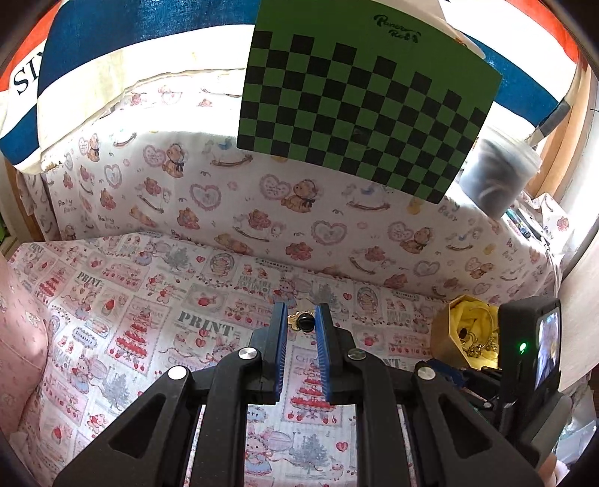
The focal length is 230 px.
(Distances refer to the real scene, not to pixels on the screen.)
[INFO] straight-line distance the point at (427, 185) to the point at (455, 282): 18.2 cm
[INFO] straight-line distance the point at (282, 112) to the point at (275, 96): 1.3 cm
[INFO] straight-line distance the point at (399, 128) to the point at (406, 401): 15.7 cm
